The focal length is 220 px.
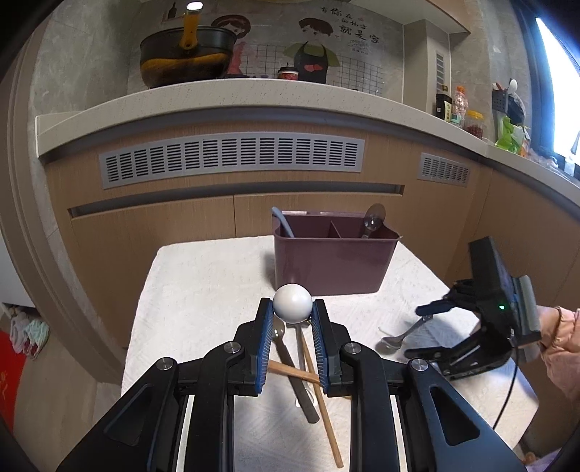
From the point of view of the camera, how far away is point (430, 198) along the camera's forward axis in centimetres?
57.7

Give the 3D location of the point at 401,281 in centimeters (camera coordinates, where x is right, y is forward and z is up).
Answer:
(20.7, 37.7, -6.6)

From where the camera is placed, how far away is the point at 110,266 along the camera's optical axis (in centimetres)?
43.5

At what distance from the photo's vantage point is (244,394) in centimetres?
6.4

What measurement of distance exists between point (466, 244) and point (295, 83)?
843mm

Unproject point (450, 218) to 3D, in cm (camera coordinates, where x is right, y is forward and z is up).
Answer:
(57.4, 64.8, 9.8)

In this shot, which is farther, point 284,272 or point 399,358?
point 284,272

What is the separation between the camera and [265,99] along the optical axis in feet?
1.11

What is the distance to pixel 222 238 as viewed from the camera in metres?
0.48

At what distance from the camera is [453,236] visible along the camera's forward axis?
702 millimetres

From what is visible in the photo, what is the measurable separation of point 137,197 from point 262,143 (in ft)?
0.95

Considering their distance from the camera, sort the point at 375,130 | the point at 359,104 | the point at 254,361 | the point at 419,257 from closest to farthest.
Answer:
1. the point at 254,361
2. the point at 359,104
3. the point at 375,130
4. the point at 419,257

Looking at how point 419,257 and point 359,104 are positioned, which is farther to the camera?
point 419,257

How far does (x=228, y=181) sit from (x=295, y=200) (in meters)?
0.15

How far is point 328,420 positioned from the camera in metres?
0.17

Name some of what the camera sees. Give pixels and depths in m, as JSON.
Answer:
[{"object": "caddy", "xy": [334, 261], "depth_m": 0.307}, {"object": "ball-ended spoon", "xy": [291, 303], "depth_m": 0.111}]

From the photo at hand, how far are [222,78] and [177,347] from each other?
743 mm

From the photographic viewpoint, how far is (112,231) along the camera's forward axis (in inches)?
15.64
